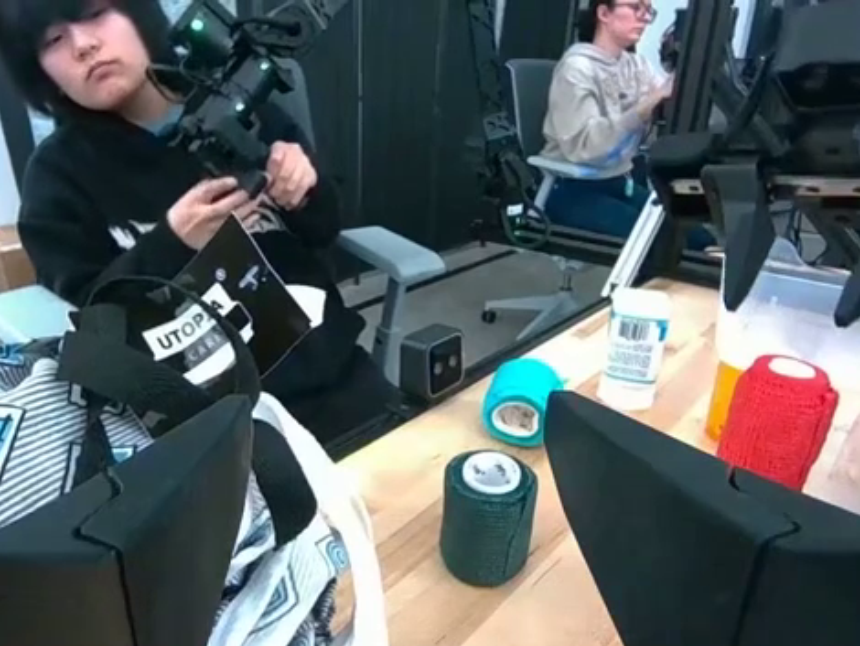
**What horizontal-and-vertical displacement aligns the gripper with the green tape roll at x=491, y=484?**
right by 5.4 centimetres and down by 11.7 centimetres

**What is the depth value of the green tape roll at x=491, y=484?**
roughly 28.7 centimetres

